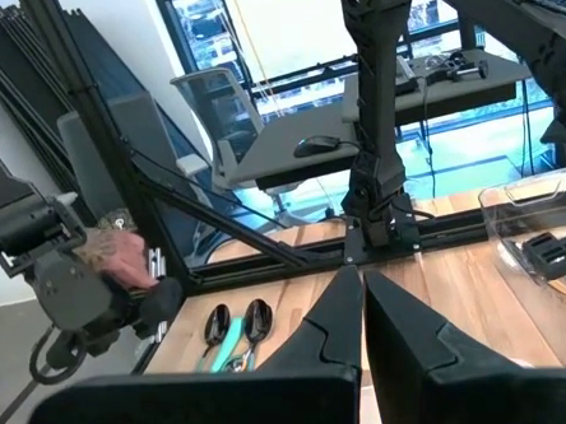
Does pixel (423, 64) lie beyond 630 millimeters of the camera?
Yes.

I'd like the distance from the camera to pixel (328, 349). Use mm. A rough figure will do. Digits only.
63

I'd like the distance from the camera to pixel (112, 214). Use mm. A rough figure will do. Digits only.
2024

Between pixel (328, 349) and pixel (112, 214), how far is it? Use mm. A rough figure will do. Digits only.
2115

Which of the two, pixel (510, 163) or pixel (134, 189), is further from the camera?
pixel (510, 163)

How far is it from pixel (142, 175) over to pixel (510, 163)? Use mm. A rough figure will do. Digits only.
2586

Does the camera see pixel (142, 175) at a greater distance than pixel (115, 54)?
No.

Roughly how far is pixel (134, 189) from pixel (115, 54) in the actual scene? Use mm. A rough figure will do. Digits only.
2932

